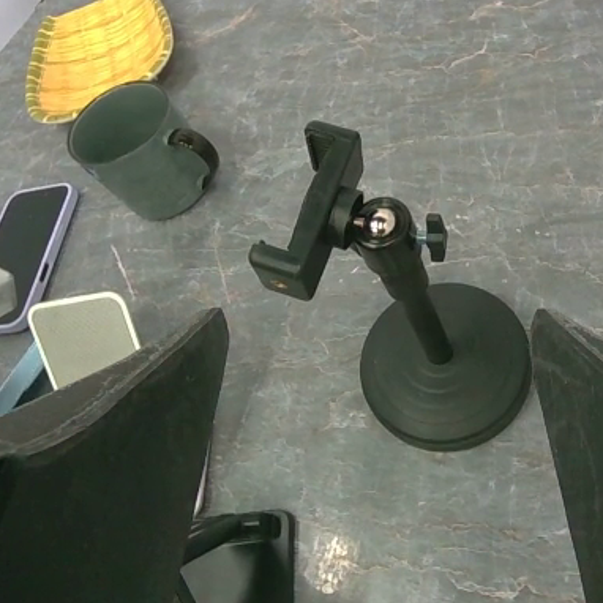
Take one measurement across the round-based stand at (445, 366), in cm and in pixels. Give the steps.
Real size ≈ 11.0 cm
Edges: (445, 284), (445, 450)
Size in pixels = 450 − 284 = 166 px
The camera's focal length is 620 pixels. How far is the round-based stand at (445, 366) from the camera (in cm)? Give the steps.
Depth = focal length × real size / size in pixels = 620 × 11.0 / 166 = 41.1 cm
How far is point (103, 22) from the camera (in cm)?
70.9
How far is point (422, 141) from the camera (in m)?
0.517
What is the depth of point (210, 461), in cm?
41.2
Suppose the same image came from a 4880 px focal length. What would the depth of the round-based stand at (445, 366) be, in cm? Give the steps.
Depth = focal length × real size / size in pixels = 4880 × 11.0 / 166 = 323.4 cm
